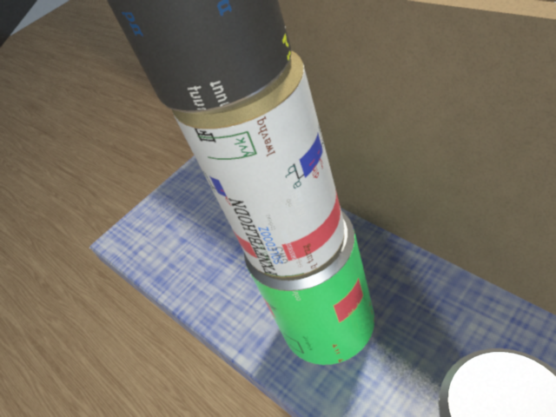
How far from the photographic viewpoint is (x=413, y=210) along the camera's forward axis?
38.3cm

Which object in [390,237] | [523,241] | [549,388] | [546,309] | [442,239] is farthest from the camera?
[390,237]

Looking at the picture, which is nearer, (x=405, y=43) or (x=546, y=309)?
(x=405, y=43)

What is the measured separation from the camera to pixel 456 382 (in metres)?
0.200

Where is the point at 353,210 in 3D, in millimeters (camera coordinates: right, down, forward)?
(71, 2, 455)

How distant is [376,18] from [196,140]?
0.137 m

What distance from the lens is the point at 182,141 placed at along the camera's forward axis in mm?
2340

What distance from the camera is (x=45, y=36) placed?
393.5 centimetres

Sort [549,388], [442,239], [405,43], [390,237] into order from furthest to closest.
1. [390,237]
2. [442,239]
3. [405,43]
4. [549,388]

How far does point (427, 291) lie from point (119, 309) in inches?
59.96

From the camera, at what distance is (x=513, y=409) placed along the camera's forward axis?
18.7cm

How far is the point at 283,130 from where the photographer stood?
21.5cm

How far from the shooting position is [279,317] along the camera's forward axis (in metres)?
0.326

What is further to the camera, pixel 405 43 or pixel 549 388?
pixel 405 43

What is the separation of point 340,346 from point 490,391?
0.506 ft

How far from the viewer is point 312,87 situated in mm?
370

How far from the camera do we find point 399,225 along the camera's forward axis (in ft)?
1.355

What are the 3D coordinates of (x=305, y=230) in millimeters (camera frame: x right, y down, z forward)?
(15, 12, 259)

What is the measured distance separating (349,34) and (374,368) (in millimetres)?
234

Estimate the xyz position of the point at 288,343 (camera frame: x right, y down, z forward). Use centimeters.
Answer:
(0.8, 10.2, 36.2)

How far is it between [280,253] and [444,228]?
163 mm

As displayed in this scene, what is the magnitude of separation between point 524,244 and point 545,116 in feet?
0.346
